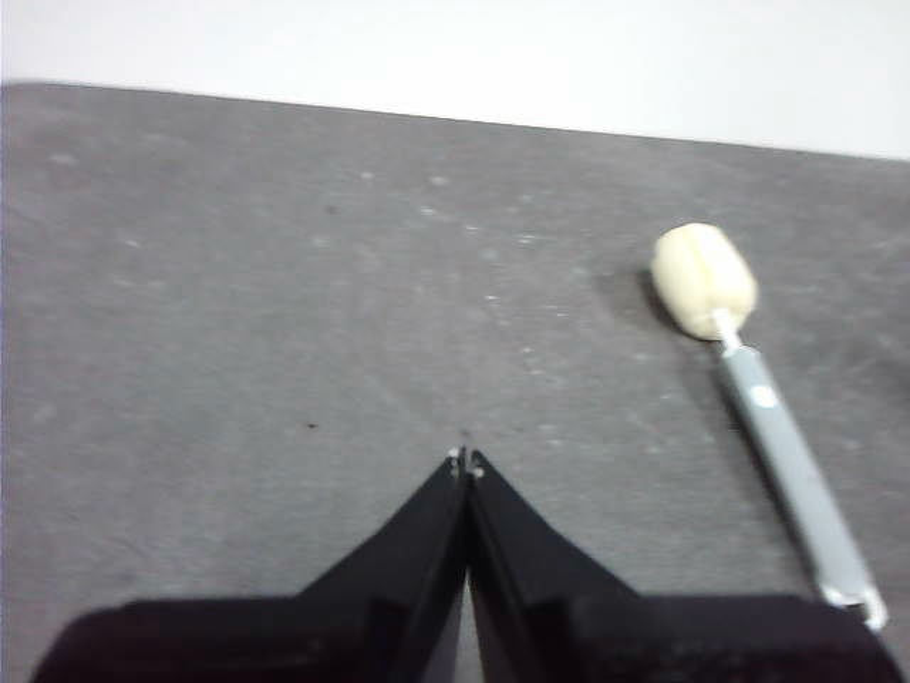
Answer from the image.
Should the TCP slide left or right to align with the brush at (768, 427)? Right.
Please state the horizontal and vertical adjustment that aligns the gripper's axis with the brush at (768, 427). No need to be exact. 6 inches to the right / 3 inches down.
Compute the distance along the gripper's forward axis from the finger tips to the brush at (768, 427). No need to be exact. 7 inches.
